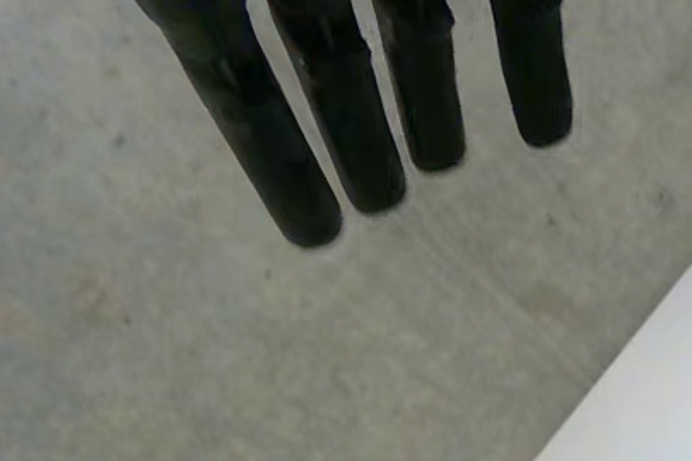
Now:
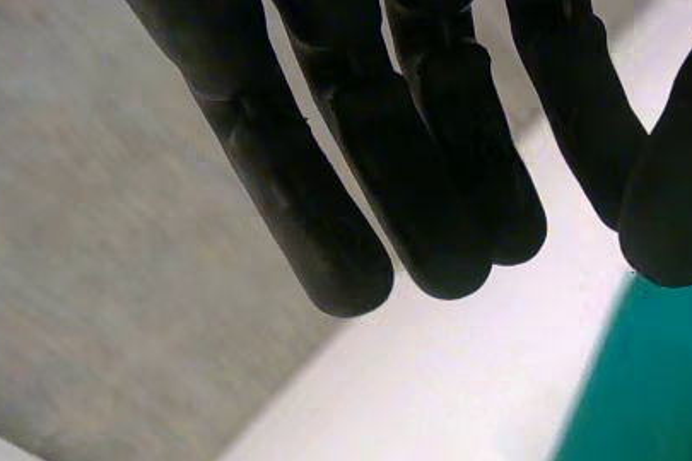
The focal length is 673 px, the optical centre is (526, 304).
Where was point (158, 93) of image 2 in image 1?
[230, 378]
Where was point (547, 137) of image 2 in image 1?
[619, 387]
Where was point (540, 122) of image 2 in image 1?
[608, 369]
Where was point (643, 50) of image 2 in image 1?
out of view
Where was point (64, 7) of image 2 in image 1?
[150, 308]
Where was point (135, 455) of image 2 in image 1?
out of view
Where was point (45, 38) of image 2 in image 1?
[129, 338]
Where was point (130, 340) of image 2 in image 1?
out of view
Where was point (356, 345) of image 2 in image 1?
out of view
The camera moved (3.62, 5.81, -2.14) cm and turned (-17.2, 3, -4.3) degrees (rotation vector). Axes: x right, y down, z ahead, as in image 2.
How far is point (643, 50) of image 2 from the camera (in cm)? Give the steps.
In image 1: out of view, so can't triangulate
Depth ≈ 67.1 cm
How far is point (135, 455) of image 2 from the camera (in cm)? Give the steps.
In image 1: out of view, so can't triangulate
Depth ≈ 68.0 cm
